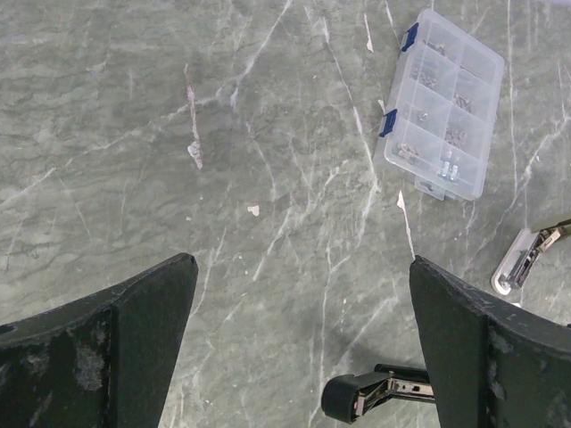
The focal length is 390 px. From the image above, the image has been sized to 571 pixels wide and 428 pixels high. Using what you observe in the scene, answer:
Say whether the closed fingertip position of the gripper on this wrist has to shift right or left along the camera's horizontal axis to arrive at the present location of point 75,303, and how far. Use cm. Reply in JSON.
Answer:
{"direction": "left", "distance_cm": 5.8}

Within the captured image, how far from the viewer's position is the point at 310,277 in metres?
0.401

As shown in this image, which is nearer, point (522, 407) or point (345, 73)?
point (522, 407)

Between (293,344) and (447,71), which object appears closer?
(293,344)

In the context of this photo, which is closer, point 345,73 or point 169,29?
point 169,29

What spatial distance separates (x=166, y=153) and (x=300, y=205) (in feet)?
0.461

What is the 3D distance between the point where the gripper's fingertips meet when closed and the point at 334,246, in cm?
26.9

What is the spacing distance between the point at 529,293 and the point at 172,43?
1.762 feet

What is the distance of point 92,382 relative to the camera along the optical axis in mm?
85

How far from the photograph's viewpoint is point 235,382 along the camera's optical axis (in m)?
0.363

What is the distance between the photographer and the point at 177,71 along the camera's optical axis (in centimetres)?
38.4

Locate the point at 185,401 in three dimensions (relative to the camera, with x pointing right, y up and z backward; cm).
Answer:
(-8.8, -16.7, -34.7)

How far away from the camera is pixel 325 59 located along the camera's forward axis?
0.441m

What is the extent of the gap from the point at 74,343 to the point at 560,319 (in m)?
0.628

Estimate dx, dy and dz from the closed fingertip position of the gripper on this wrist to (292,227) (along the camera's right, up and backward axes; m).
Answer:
(0.002, 0.004, -0.252)

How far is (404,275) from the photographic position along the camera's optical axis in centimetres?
43.8

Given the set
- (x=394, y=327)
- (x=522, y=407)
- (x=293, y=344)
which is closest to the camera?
(x=522, y=407)

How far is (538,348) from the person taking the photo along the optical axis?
60 millimetres

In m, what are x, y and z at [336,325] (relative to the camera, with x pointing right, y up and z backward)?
(0.055, -0.117, -0.403)

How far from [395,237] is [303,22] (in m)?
0.268

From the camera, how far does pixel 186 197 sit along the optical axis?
1.218 ft

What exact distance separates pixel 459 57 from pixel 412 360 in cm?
37.0

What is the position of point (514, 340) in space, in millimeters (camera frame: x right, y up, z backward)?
(43, -24, -68)

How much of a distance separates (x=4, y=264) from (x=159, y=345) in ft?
0.892

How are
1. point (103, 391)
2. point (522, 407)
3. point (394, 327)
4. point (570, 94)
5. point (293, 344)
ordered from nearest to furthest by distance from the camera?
1. point (522, 407)
2. point (103, 391)
3. point (293, 344)
4. point (394, 327)
5. point (570, 94)

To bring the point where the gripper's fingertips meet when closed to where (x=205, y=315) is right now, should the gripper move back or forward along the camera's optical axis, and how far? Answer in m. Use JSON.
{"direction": "forward", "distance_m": 0.213}

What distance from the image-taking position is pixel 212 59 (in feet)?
1.303
